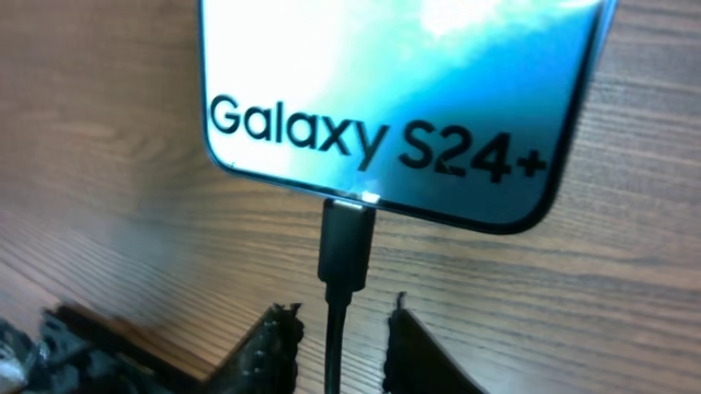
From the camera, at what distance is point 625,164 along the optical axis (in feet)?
0.644

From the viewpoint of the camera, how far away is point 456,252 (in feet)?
0.763

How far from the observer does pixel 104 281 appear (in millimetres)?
366

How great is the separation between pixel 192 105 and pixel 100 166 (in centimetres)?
13.6

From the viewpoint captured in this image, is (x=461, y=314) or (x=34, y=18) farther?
(x=34, y=18)

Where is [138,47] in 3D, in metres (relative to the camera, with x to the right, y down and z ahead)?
(-0.199, -0.141, 0.335)

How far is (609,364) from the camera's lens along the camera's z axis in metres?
0.202

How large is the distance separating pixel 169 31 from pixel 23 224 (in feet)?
1.003

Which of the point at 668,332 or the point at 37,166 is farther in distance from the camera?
the point at 37,166

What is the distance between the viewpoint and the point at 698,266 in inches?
7.33

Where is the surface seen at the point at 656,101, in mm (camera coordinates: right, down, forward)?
(167, -51, 190)

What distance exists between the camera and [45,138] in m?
0.395

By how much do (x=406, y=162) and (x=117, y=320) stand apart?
407mm

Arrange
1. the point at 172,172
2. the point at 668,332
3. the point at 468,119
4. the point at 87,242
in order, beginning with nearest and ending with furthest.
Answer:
the point at 468,119, the point at 668,332, the point at 172,172, the point at 87,242

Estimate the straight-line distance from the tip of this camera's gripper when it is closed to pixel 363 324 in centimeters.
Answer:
17.5

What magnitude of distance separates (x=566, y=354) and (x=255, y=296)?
0.734 ft

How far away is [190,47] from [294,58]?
0.295m

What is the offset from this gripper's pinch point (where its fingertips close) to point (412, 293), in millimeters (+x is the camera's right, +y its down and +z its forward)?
(45, 33, 149)

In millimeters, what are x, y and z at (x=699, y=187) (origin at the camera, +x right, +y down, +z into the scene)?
(185, -4, 185)

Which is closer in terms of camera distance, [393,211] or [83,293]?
[393,211]

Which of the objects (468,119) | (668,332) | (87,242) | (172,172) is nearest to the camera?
(468,119)

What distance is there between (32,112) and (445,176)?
1.697ft

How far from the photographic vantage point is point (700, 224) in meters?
0.185

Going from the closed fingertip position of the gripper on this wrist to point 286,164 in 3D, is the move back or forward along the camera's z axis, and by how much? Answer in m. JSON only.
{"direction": "back", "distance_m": 0.019}

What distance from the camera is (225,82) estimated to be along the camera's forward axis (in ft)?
0.242

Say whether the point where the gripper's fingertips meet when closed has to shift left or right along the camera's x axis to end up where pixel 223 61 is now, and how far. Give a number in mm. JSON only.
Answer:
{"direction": "left", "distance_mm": 25}

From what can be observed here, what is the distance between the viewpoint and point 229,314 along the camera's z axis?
305mm
